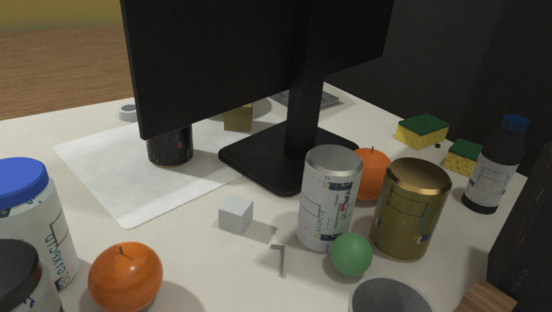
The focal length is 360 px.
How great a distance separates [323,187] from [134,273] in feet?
0.682

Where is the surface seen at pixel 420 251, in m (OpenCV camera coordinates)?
(0.176, 0.116, 0.441)

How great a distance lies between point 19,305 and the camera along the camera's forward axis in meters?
0.244

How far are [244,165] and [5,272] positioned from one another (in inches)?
14.65

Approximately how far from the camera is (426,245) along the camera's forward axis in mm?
441

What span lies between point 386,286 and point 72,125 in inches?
24.85

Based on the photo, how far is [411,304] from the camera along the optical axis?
1.060 ft

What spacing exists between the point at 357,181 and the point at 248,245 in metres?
0.159

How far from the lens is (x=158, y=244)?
1.465 ft

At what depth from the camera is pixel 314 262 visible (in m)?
0.438

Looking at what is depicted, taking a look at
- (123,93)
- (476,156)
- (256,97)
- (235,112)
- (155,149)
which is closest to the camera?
(256,97)

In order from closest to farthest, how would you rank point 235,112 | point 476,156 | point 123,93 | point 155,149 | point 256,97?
point 256,97
point 155,149
point 476,156
point 235,112
point 123,93

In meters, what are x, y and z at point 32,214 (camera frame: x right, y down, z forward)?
(-0.217, 0.052, 0.324)

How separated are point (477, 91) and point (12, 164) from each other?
0.808 m

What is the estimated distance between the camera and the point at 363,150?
532 mm

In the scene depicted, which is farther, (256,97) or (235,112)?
(235,112)

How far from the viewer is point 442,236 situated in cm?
49.1

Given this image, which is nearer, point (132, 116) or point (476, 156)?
point (476, 156)

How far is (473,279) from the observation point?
0.432m

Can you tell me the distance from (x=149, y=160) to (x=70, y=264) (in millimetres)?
237

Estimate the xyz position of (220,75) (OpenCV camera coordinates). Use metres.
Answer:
(-0.068, -0.099, 0.448)

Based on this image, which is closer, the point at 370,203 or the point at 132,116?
the point at 370,203

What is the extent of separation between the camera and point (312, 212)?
424 millimetres
